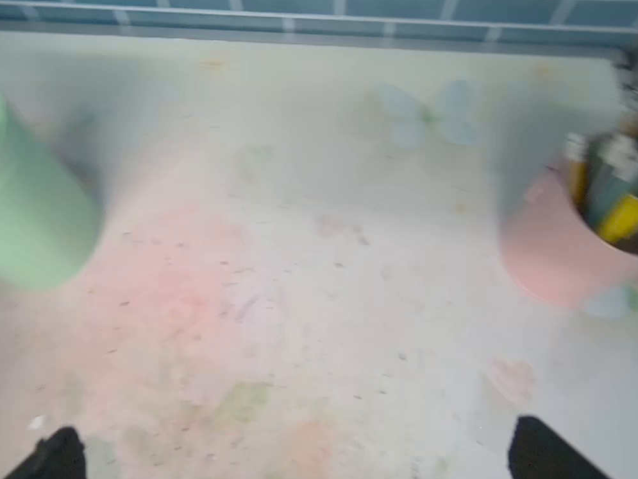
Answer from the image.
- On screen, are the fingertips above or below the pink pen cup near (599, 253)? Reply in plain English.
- In the picture, the fingertips are below the pink pen cup near (599, 253).
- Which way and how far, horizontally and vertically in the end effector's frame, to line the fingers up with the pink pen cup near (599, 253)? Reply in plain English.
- Aligning the claw with the pink pen cup near (599, 253) in the gripper's frame takes 8.4 inches to the right and 3.2 inches down.
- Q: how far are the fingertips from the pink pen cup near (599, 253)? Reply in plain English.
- From the end effector fingertips to the pink pen cup near (599, 253) it is 11.7 inches.
